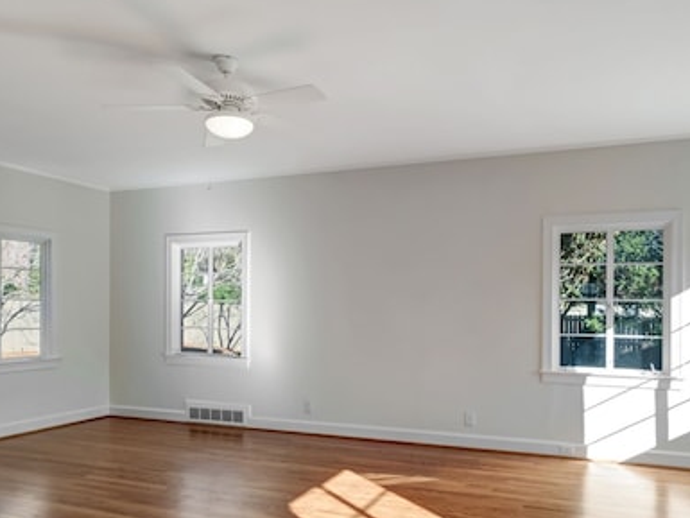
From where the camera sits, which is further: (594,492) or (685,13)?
(594,492)

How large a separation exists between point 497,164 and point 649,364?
7.40 feet

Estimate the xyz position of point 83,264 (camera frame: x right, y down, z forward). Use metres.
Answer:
(-2.99, 0.10, 6.83)

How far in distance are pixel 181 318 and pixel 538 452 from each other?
4.36m

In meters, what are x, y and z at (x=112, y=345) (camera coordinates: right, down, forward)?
(-2.78, 1.08, 7.01)

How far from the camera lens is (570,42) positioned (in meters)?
2.85

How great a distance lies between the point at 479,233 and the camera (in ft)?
16.3

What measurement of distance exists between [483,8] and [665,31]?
39.1 inches

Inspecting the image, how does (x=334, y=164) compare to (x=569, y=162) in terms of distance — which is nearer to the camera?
(x=569, y=162)

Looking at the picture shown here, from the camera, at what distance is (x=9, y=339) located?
612 cm

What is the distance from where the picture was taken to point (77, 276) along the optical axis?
675 centimetres

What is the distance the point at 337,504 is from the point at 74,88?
326 cm

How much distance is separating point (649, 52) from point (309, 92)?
1913 mm

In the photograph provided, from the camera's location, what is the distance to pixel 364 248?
5530mm

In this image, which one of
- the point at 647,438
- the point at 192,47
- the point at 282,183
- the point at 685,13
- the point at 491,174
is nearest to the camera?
the point at 685,13

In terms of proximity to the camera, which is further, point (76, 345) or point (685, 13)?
point (76, 345)

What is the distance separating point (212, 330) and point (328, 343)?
1.57 meters

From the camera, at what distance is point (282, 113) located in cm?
428

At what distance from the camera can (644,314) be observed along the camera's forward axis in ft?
14.0

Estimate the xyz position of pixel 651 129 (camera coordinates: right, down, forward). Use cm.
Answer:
(247, -104, 409)

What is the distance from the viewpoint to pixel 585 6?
2519mm

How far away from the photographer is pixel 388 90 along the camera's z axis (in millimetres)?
3666

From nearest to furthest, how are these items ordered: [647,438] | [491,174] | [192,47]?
[192,47], [647,438], [491,174]
